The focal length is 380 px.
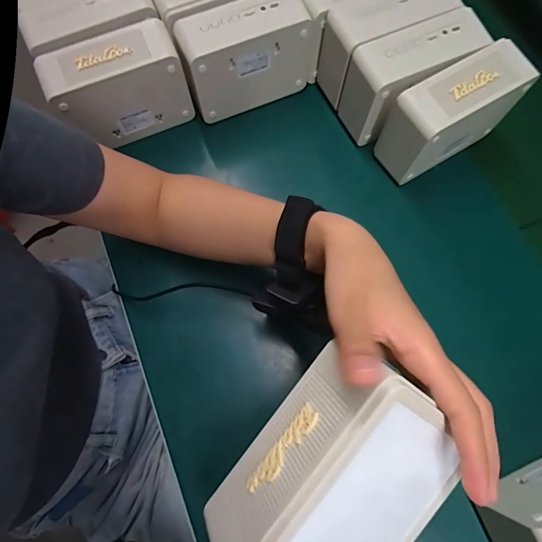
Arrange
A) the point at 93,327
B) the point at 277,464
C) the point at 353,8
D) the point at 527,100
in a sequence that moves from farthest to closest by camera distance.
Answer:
the point at 527,100, the point at 93,327, the point at 353,8, the point at 277,464

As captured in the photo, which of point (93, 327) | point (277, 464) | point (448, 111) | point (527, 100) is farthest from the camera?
point (527, 100)

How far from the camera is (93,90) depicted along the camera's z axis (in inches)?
15.00

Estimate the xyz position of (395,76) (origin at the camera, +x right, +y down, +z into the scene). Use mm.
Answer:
(121, -190, 368)

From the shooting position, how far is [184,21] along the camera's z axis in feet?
1.267

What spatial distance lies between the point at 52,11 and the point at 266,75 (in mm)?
229

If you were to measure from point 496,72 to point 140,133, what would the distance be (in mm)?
387

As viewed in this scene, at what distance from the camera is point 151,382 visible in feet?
1.280

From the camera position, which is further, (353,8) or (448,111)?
(353,8)

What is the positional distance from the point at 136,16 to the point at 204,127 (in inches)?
5.12

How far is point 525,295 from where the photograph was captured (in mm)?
437

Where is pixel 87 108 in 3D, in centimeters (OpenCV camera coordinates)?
(-19.4, -17.1, 39.9)

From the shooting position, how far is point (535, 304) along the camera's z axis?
1.427 ft

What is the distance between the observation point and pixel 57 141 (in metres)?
0.273

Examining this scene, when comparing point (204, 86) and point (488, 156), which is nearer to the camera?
point (204, 86)

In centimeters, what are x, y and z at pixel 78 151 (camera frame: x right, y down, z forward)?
(-14.5, -9.0, 28.5)

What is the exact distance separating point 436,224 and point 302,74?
243 mm

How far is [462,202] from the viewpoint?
453 millimetres

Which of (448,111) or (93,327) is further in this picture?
(93,327)

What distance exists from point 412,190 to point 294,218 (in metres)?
0.240

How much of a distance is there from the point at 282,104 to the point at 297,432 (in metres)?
0.409

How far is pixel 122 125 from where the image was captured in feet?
1.423

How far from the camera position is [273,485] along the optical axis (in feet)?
0.647
